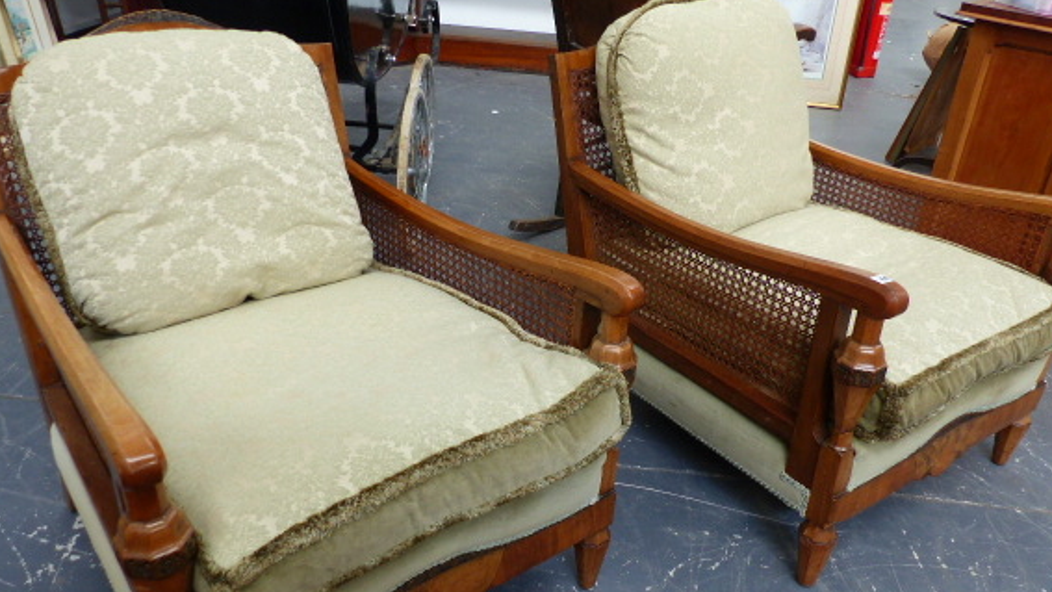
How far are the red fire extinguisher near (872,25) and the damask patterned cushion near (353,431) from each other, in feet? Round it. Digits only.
12
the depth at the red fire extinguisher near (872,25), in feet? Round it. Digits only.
15
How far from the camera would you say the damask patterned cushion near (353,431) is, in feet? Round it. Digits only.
5
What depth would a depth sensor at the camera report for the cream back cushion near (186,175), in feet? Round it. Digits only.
5
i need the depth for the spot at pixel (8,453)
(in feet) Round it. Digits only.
6
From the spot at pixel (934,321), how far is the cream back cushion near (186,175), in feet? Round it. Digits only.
4
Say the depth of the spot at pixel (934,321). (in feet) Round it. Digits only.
6
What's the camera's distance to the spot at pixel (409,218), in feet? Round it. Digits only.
6
